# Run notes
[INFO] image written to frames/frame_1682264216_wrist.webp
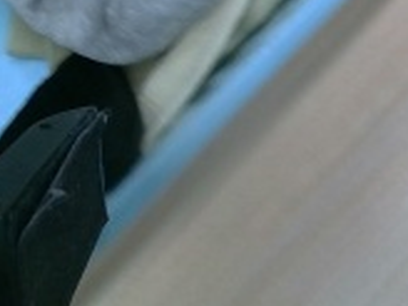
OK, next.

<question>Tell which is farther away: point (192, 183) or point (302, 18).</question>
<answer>point (192, 183)</answer>
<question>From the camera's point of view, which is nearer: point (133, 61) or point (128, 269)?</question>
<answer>point (133, 61)</answer>
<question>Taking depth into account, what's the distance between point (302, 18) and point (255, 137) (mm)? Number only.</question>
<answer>89</answer>
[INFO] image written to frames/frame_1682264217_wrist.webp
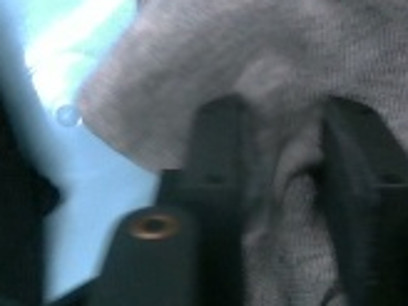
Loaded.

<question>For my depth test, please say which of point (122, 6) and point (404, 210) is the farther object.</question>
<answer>point (122, 6)</answer>
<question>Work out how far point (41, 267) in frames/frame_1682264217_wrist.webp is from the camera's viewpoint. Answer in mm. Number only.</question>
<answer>122</answer>
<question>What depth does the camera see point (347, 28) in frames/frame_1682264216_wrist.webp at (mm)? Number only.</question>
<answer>205</answer>
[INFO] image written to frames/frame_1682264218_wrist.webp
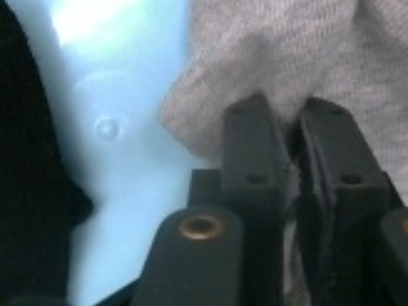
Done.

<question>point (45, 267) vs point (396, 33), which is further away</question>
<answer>point (45, 267)</answer>
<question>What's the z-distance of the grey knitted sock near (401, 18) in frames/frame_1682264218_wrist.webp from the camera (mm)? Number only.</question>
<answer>80</answer>
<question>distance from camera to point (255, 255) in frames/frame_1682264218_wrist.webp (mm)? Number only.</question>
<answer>79</answer>
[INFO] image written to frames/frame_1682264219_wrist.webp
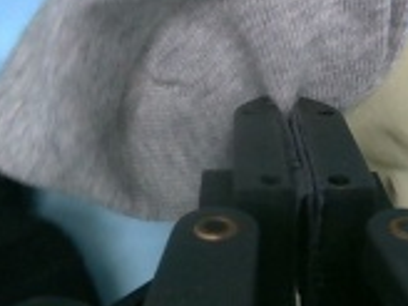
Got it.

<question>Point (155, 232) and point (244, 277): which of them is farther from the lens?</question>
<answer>point (155, 232)</answer>
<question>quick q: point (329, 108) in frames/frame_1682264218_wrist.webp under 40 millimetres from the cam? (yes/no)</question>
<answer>No.</answer>
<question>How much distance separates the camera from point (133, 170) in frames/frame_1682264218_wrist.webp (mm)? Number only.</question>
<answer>119</answer>
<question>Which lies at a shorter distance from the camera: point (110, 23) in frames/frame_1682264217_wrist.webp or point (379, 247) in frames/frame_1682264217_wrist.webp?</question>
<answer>point (379, 247) in frames/frame_1682264217_wrist.webp</answer>
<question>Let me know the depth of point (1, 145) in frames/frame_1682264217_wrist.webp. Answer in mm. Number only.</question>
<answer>109</answer>
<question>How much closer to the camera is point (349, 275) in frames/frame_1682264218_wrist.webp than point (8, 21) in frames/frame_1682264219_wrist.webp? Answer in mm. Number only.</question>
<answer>39</answer>
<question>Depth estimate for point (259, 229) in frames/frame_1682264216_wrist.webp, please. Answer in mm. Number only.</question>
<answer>207</answer>
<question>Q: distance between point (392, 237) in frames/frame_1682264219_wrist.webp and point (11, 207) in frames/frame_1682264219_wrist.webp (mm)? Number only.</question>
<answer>71</answer>
